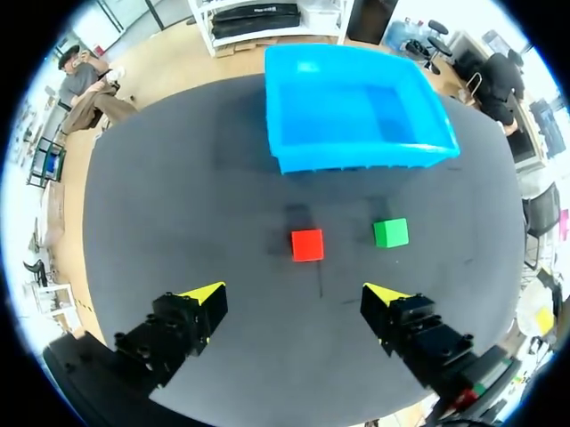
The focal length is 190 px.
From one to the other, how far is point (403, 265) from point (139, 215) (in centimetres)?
36.8

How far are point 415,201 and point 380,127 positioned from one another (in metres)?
0.114

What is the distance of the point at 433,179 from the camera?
22.0 cm

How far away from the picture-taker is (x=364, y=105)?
22.5 centimetres

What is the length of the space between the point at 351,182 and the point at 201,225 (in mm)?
187

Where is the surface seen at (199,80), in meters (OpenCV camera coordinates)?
(-0.175, -0.256, 0.247)

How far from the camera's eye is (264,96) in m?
0.229

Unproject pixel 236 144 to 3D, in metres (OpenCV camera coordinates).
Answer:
(-0.073, -0.094, 0.219)

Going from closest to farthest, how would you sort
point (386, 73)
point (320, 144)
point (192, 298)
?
point (192, 298) < point (320, 144) < point (386, 73)

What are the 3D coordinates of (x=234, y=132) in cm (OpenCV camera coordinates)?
(-7.8, -11.3, 22.1)

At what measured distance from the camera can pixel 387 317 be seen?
6.1 centimetres

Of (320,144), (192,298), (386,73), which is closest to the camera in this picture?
(192,298)

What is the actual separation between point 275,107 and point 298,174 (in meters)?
0.086

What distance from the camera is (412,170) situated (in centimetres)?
22.0

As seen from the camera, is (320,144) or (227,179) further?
(227,179)

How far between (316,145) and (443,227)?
0.229 metres

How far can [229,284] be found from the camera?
20.0 centimetres

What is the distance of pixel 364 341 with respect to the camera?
19.7 centimetres

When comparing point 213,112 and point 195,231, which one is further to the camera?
point 213,112

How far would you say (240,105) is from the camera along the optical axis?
0.744 feet

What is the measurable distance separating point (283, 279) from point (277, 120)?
165 mm

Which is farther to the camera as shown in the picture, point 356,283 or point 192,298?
point 356,283

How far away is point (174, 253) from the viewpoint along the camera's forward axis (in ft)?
0.655
